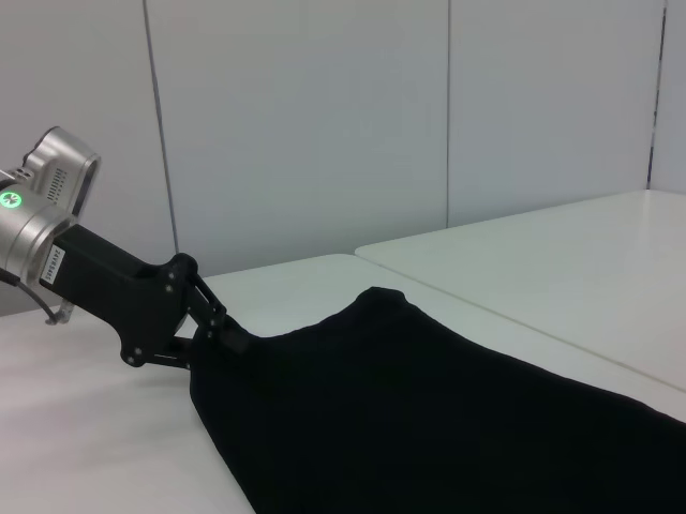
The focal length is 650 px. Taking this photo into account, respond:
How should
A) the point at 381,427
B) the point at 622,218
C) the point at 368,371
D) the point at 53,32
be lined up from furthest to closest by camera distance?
the point at 622,218, the point at 53,32, the point at 368,371, the point at 381,427

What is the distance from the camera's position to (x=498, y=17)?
89.8 cm

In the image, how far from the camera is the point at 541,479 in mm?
356

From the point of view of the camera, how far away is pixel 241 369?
1.558 ft

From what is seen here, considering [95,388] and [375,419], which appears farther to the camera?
[95,388]

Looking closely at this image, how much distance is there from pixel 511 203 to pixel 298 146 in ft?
1.179

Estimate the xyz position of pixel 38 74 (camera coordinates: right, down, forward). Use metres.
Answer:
(-0.323, -0.191, 0.681)

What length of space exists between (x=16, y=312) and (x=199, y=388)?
356 millimetres

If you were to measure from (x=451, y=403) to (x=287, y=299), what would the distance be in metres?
0.262

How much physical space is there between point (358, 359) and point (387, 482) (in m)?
0.150

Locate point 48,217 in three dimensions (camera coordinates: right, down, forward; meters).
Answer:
(-0.197, -0.027, 0.428)

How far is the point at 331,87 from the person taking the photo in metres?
0.821

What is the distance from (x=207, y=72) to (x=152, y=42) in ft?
0.216

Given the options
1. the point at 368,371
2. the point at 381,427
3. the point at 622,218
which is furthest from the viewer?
the point at 622,218

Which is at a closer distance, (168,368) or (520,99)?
(168,368)

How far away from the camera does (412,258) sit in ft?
2.548

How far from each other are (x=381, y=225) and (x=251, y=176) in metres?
0.200

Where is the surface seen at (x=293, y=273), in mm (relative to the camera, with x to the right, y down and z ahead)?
(-65, 17, 741)

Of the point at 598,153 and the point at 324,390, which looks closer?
the point at 324,390

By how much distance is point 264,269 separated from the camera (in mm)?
766

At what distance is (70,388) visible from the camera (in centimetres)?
48.8

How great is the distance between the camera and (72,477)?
0.379 m

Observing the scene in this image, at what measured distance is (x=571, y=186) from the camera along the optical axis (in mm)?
1033
